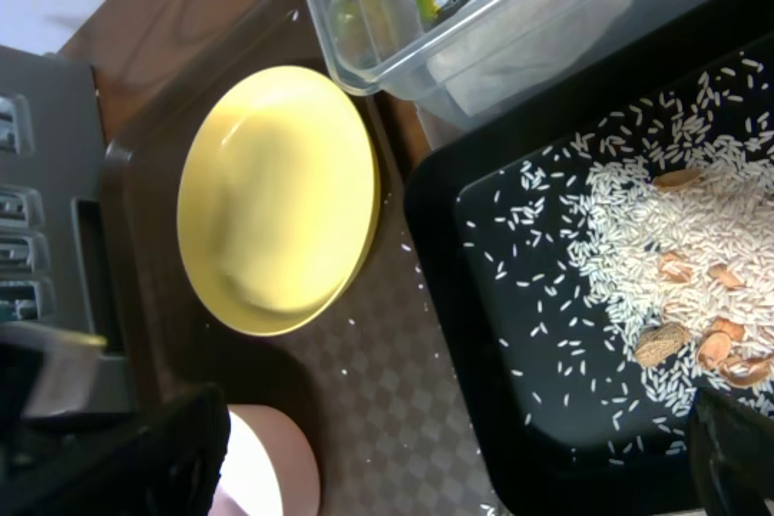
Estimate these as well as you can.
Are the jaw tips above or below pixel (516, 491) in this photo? above
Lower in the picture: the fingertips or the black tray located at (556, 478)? the black tray located at (556, 478)
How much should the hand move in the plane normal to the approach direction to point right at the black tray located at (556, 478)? 0.053 meters to the right, then 0.131 meters down
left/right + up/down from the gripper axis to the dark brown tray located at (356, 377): 0.062 meters to the left, then 0.124 meters down
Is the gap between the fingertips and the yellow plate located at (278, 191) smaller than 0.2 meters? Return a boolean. false
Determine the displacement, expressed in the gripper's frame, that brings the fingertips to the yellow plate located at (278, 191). 0.125 meters to the left, then 0.025 meters down, then 0.248 meters forward
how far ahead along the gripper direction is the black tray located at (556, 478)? 0.098 meters
